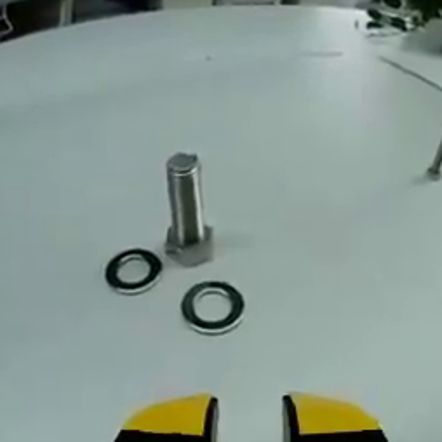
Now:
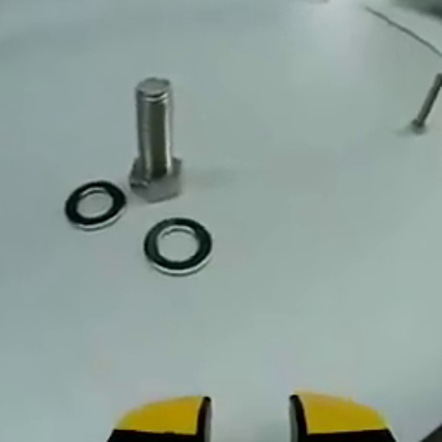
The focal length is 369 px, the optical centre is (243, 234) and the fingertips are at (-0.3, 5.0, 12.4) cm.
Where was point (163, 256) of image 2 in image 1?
[199, 317]
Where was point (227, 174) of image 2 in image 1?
[253, 237]
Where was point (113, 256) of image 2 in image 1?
[152, 319]
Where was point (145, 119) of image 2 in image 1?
[176, 192]
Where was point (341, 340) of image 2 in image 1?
[367, 383]
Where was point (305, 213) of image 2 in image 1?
[329, 269]
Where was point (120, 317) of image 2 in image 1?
[161, 374]
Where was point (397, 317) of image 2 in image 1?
[419, 359]
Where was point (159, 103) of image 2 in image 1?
[188, 178]
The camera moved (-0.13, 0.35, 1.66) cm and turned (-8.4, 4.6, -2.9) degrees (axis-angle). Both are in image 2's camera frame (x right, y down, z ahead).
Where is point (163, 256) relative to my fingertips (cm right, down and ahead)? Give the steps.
Match in image 1: (199, 317)
Lens distortion: small
With the camera's turn undone = (199, 317) rotated by (8.4, -4.6, 2.9) degrees = (167, 259)
Shift in x = 167 - 163 = 4 px, too small to triangulate
Depth by eye ≈ 19.4 cm
Right of the camera = (x - centre x) * depth / focal length = (163 - 243) * 19.4 / 369 = -4.2 cm
Down from the camera = (y - centre y) * depth / focal length = (256 - 234) * 19.4 / 369 = 1.2 cm
From the fingertips = (right, down, depth) - fingertips = (-4.2, 1.2, 19.4) - (-0.3, 5.0, 12.4) = (-3.9, -3.8, 7.0) cm
If I closed now, would that point be between the fingertips? no
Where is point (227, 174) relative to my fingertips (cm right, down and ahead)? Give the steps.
Match in image 1: (253, 237)
Lens distortion: small
With the camera's turn undone = (253, 237) rotated by (8.4, -4.6, 2.9) degrees = (224, 182)
Shift in y = 182 - 174 = 8 px, too small to triangulate
Depth by eye ≈ 23.9 cm
Right of the camera = (x - centre x) * depth / focal length = (227 - 243) * 23.9 / 369 = -1.0 cm
Down from the camera = (y - centre y) * depth / focal length = (174 - 234) * 23.9 / 369 = -3.9 cm
From the fingertips = (right, down, depth) - fingertips = (-1.0, -3.9, 23.9) - (-0.3, 5.0, 12.4) = (-0.7, -8.9, 11.5) cm
If I closed now, would that point be between the fingertips? no
